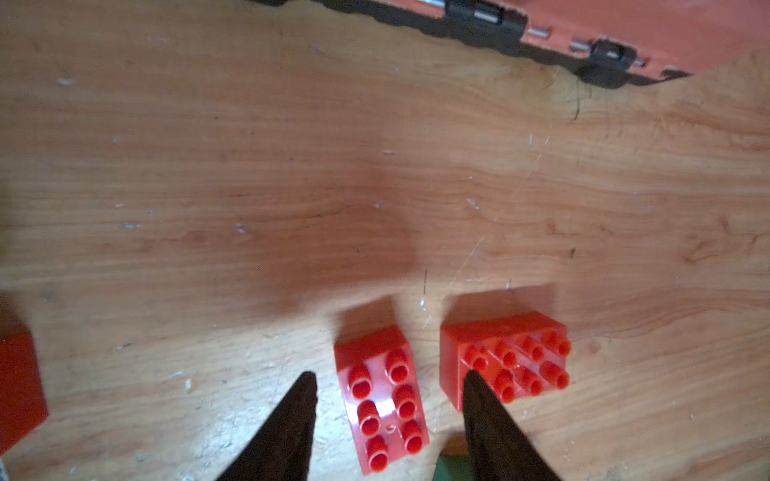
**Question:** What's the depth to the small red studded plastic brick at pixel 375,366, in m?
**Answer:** That's 0.113 m.

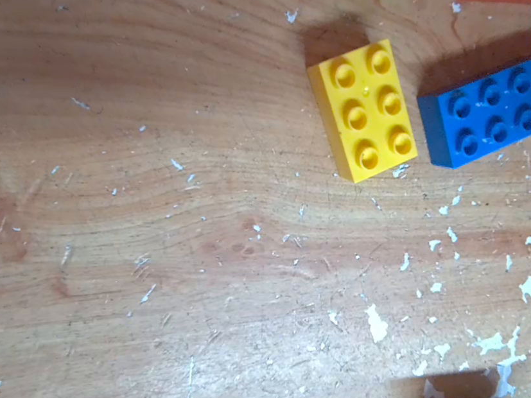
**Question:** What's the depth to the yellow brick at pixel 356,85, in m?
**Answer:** That's 0.174 m.

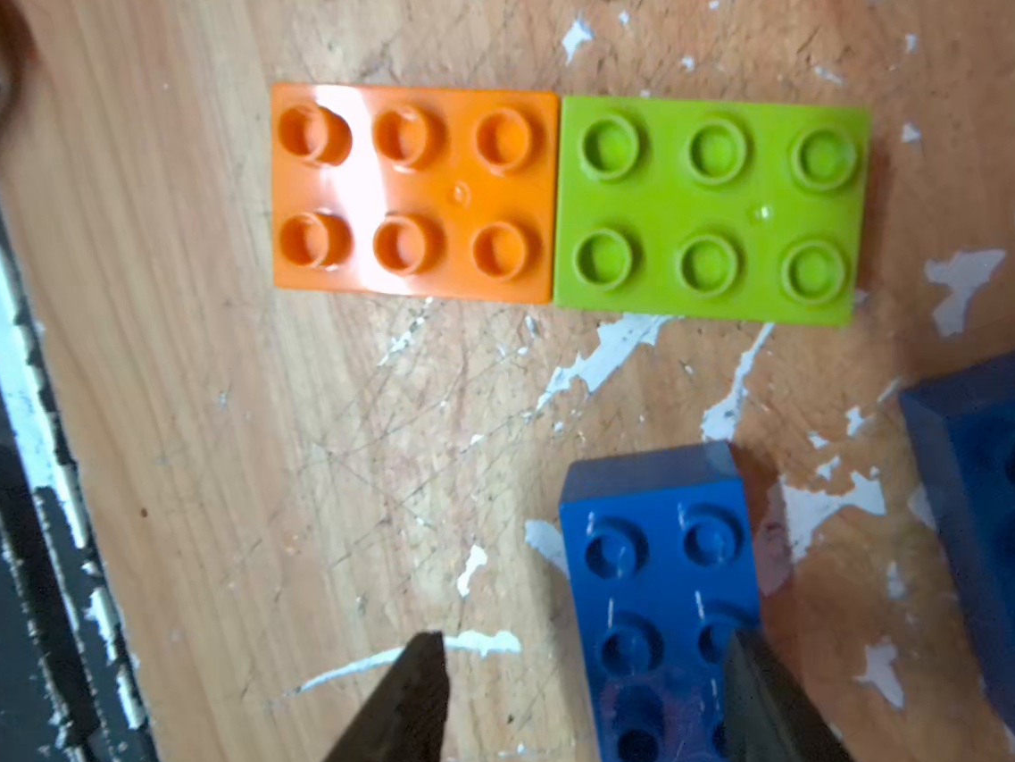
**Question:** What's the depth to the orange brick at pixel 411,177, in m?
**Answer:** That's 0.105 m.

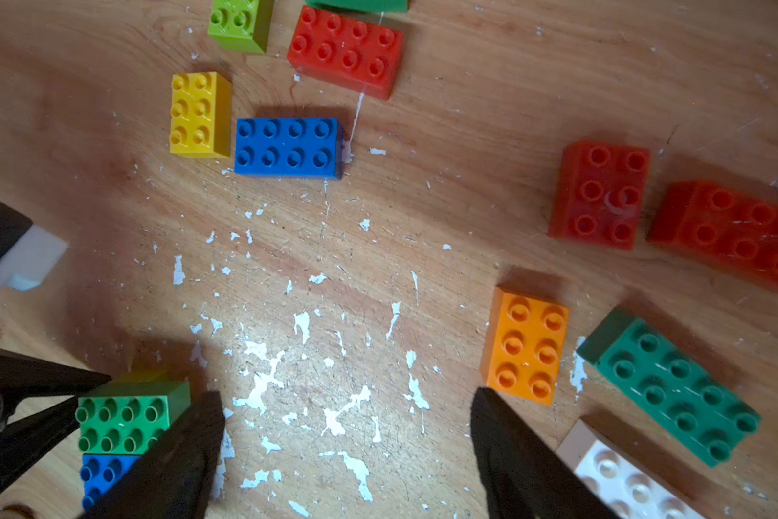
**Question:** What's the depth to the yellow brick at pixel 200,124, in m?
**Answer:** That's 0.213 m.

